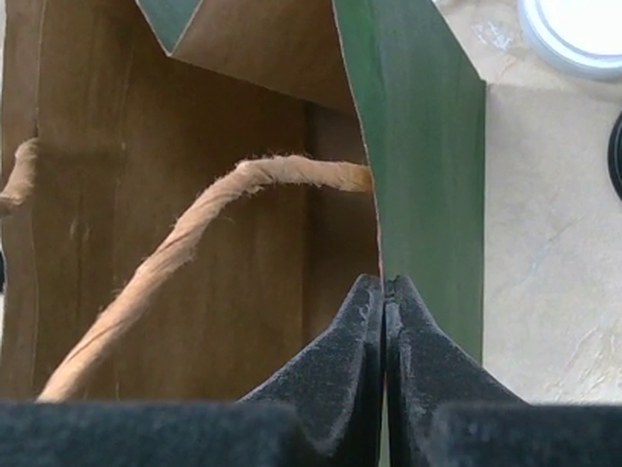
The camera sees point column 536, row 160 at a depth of 14.6 inches.
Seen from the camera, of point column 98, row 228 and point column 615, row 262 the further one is point column 615, row 262.
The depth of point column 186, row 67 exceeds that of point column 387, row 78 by 2.3 inches.
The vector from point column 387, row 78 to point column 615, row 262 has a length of 10.4 inches.
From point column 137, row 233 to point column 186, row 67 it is 2.2 inches.
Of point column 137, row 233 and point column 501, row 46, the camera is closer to point column 137, row 233.
